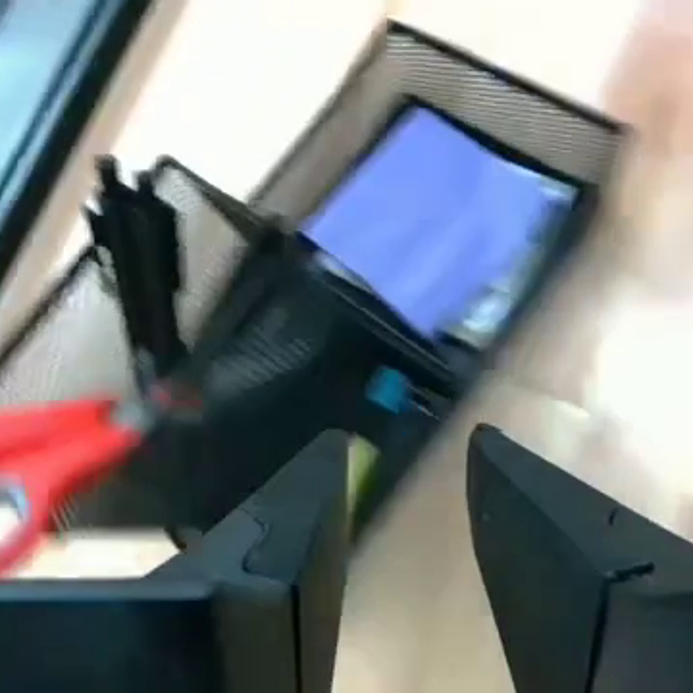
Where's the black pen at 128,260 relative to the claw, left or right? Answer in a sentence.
Relative to my fingers, the black pen at 128,260 is on my left.
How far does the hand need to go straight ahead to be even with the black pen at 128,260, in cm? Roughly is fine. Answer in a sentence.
Ignoring sideways offset, the black pen at 128,260 is ahead of the fingertips along the approach axis by 8 centimetres.
